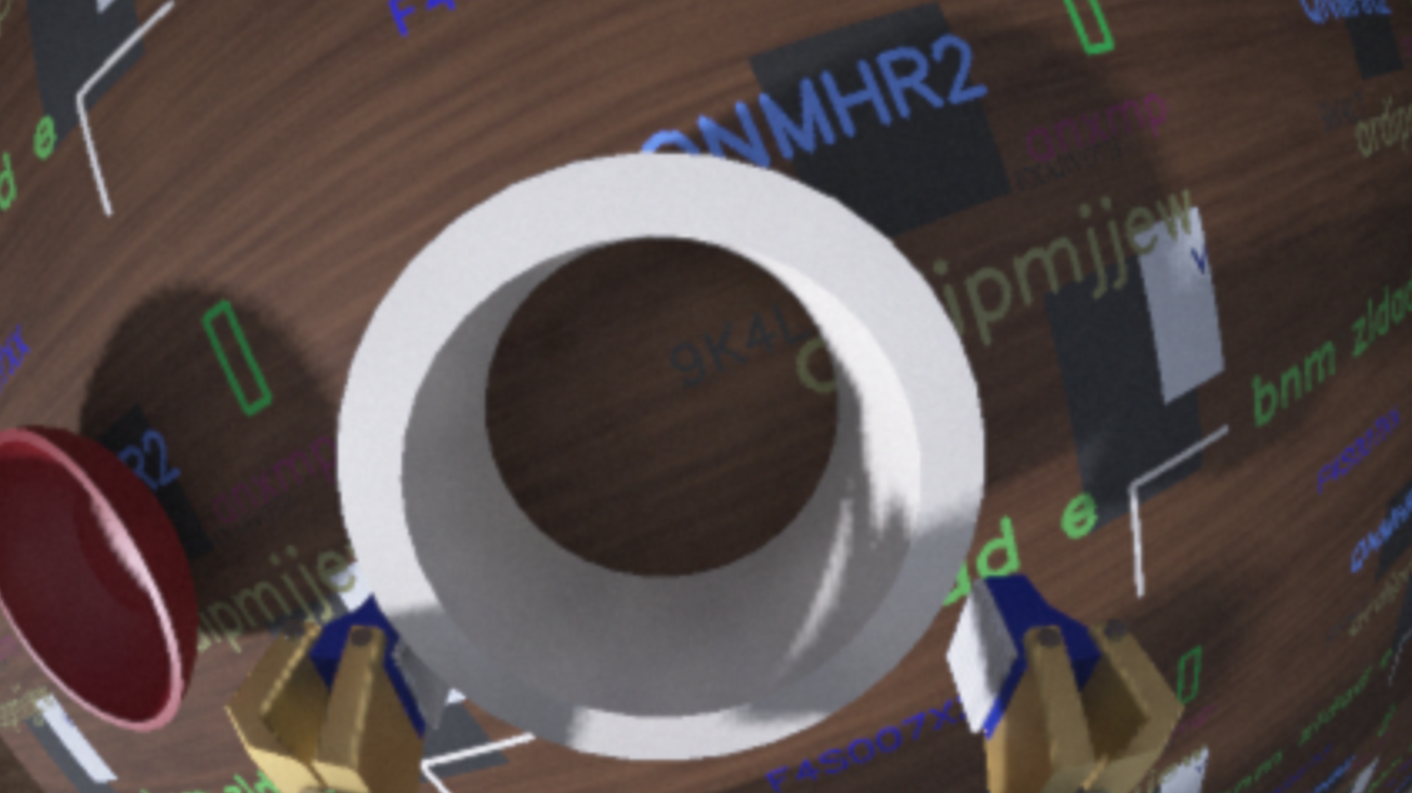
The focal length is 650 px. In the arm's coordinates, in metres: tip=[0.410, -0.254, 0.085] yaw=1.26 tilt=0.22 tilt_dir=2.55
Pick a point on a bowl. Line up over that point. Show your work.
Bowl: at (88, 573)
Going straight down, the gripper lands at: (698, 563)
Gap right in the picture ≈ -0.192 m
Gap up in the picture ≈ -0.009 m
Picture right, in the arm's axes = (cos(yaw), sin(yaw)) = (cos(1.26), sin(1.26)) = (0.306, 0.952)
Picture up, in the arm's axes = (-sin(yaw), cos(yaw)) = (-0.952, 0.306)
Move = gap right · picture right + gap up · picture up = -0.192 · (0.306, 0.952) + (-0.009) · (-0.952, 0.306) = (-0.050, -0.186) m
New position = tip + move = (0.410, -0.254) + (-0.050, -0.186) = (0.360, -0.440) m
Length of the move = √((-0.050)² + (-0.186)²) = 0.193 m
Lined up before the move (within 0.02 m)? 0.193 ≥ 0.02, so no
